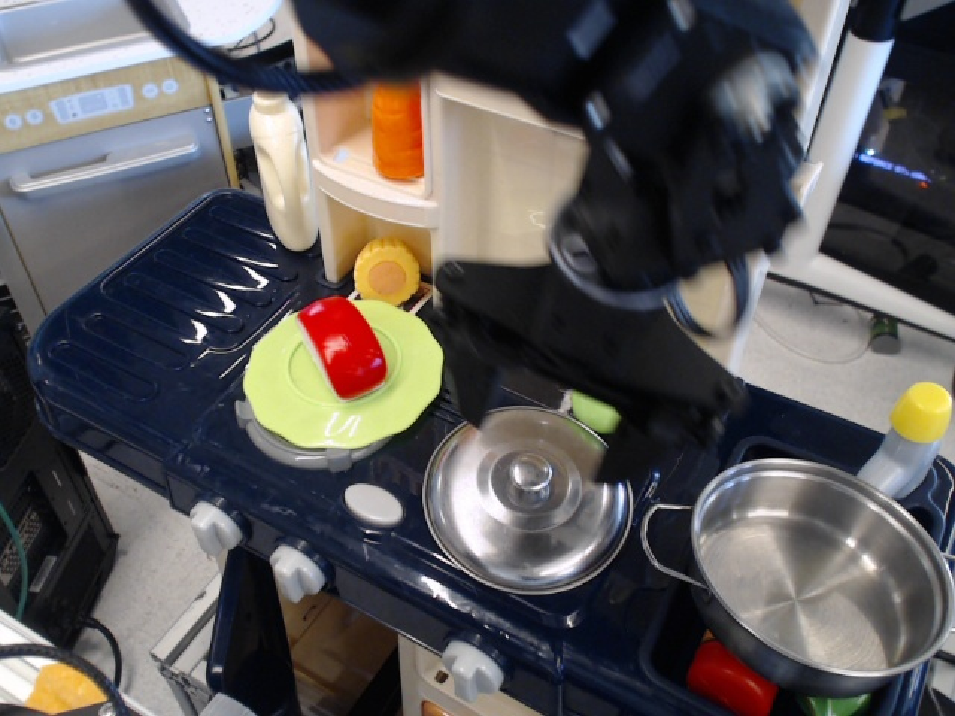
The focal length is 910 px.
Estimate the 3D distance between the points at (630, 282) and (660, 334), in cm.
5.3
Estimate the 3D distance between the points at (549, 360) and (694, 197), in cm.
10.6
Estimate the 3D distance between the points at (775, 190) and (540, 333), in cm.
8.7
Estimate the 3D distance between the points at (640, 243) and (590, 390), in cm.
8.5
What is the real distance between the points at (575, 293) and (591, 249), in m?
0.017
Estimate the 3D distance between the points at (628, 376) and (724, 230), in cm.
6.9
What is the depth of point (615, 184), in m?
0.216
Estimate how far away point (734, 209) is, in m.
0.208
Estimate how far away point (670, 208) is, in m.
0.212
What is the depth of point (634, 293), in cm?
23.2
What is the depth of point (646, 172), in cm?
20.8
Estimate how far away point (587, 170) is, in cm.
22.7
